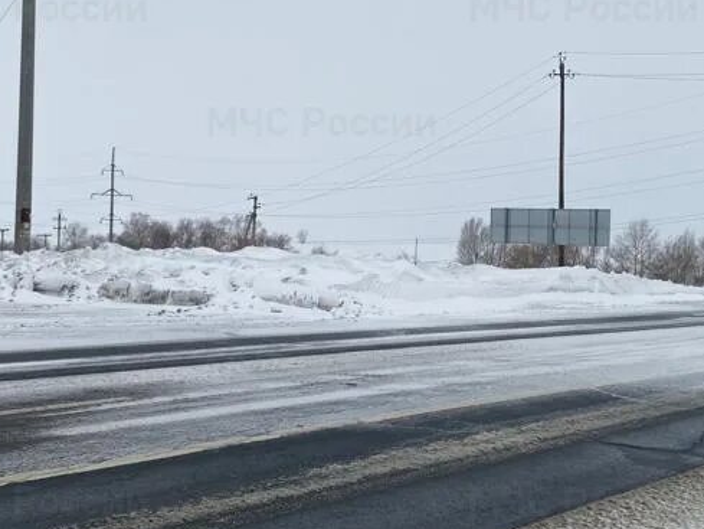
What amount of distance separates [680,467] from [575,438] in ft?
3.00

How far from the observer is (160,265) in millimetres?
23999

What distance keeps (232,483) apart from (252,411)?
7.60ft

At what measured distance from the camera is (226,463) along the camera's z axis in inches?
223

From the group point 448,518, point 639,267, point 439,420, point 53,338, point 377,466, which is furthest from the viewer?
point 639,267

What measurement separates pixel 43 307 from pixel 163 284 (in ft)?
9.92

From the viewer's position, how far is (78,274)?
22782 mm

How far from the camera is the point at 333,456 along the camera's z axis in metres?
5.90

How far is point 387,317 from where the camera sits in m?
20.9

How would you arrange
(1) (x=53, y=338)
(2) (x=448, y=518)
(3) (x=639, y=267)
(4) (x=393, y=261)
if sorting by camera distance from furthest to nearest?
(3) (x=639, y=267)
(4) (x=393, y=261)
(1) (x=53, y=338)
(2) (x=448, y=518)

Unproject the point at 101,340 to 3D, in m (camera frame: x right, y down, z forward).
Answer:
(-3.56, 1.09, 13.67)

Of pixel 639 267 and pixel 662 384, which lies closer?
pixel 662 384

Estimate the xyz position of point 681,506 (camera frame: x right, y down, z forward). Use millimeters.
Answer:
(1707, 1253, 4932)

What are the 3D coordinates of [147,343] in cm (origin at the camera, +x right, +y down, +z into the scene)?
(-282, 109, 1325)

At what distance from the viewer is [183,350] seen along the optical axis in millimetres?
12195

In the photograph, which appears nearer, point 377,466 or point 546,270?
point 377,466

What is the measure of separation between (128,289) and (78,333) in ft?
23.8

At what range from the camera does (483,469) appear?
224 inches

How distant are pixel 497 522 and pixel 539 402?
3727 millimetres

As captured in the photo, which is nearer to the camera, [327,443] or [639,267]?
[327,443]

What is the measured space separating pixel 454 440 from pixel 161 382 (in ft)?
11.9

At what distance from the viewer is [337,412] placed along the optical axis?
7483mm

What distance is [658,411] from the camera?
7965 mm
